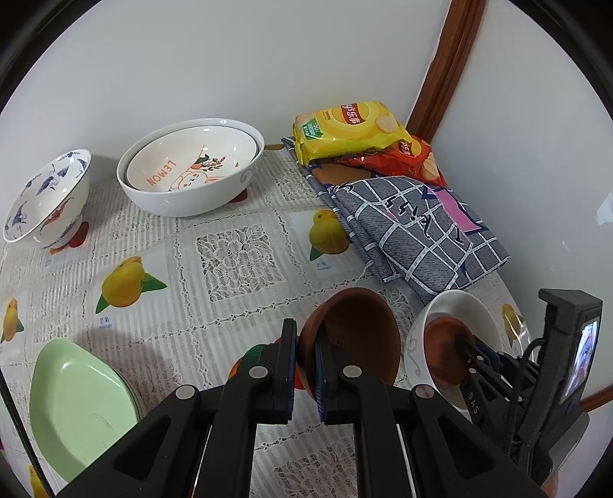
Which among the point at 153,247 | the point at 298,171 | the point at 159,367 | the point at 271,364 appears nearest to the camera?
the point at 271,364

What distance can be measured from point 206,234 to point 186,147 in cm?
17.0

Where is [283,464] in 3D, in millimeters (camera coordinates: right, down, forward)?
(-16, 165, 143)

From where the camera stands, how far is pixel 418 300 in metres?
0.252

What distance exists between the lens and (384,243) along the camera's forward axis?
239mm

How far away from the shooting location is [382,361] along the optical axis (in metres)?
0.122

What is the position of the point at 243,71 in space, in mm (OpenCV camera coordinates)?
(-94, -305, 266)

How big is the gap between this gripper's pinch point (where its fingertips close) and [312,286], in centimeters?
11.3

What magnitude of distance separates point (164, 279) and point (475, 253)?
0.416 m

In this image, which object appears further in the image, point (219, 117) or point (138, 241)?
point (219, 117)

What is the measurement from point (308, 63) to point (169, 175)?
29.6 cm

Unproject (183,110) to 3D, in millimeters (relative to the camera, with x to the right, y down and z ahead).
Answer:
(-189, -246, 275)

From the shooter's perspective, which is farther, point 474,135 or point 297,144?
point 474,135

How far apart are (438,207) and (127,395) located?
42.9 cm

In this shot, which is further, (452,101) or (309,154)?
(452,101)

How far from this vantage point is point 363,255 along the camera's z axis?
270 mm

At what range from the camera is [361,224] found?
10.41 inches

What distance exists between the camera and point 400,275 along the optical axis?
249 millimetres

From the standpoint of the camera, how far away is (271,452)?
0.148 meters

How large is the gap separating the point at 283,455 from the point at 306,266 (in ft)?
0.625

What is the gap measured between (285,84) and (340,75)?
0.364 ft

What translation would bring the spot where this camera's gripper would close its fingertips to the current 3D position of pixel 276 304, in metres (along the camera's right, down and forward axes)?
(-0.026, 0.002, 0.094)

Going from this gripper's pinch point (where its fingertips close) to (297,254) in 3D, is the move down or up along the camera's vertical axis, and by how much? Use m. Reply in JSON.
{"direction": "up", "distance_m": 0.048}

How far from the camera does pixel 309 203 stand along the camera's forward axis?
313 millimetres

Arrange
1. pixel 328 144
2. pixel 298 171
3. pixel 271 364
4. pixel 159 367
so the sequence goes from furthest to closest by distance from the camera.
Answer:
1. pixel 298 171
2. pixel 328 144
3. pixel 159 367
4. pixel 271 364

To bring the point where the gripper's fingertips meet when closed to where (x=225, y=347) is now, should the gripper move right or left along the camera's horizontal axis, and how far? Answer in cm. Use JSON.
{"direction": "left", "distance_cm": 6.9}

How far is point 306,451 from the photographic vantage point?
0.501ft
